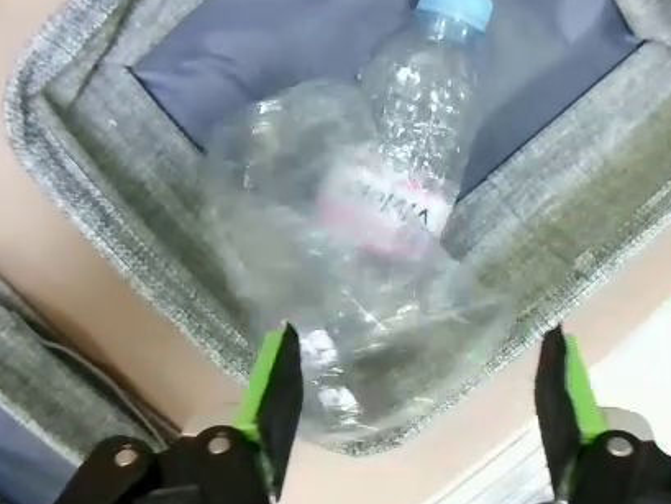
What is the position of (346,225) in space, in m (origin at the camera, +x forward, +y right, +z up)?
(0.243, 0.005, 0.011)

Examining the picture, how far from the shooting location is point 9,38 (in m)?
0.245

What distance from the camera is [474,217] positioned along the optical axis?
301 millimetres

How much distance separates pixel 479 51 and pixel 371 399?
172 millimetres

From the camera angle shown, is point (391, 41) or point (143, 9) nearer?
point (143, 9)

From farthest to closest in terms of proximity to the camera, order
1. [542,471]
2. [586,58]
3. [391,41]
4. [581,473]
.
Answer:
[542,471]
[586,58]
[391,41]
[581,473]

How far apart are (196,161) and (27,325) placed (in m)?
0.120

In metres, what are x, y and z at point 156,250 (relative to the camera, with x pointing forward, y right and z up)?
(0.232, -0.072, 0.000)

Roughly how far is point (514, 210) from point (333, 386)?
0.130m

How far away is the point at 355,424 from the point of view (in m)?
0.252

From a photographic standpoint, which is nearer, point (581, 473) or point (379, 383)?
point (581, 473)

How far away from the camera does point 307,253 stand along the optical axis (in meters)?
0.245

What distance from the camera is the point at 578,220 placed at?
270mm

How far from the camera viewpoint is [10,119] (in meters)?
0.193

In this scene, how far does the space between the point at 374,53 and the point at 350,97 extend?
0.097 feet

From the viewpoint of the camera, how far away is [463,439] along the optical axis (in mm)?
367

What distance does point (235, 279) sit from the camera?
0.262m

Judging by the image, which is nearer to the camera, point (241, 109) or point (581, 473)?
point (581, 473)

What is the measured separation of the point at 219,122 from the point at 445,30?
11.0 cm

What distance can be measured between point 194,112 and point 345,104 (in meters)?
0.071

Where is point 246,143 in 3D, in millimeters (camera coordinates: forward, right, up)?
(255, -39, 47)

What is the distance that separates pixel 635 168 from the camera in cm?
26.3

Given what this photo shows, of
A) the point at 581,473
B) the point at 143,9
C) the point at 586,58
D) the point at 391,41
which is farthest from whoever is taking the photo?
the point at 586,58
